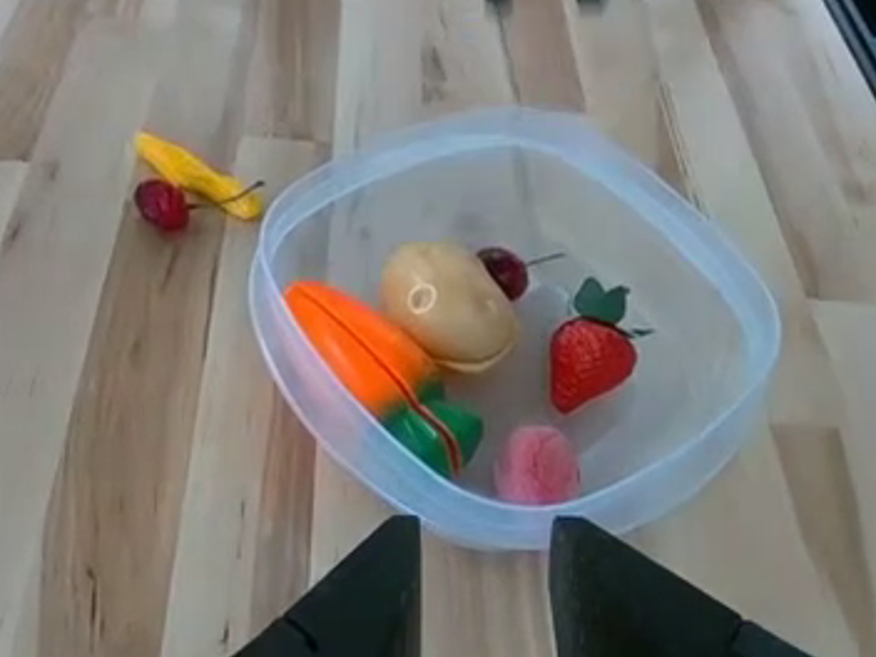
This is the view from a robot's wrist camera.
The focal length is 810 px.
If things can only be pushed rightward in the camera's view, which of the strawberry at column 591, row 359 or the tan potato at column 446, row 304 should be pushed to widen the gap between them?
the strawberry
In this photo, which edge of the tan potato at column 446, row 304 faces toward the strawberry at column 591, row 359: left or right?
right
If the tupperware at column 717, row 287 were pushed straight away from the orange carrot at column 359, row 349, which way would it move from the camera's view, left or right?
right
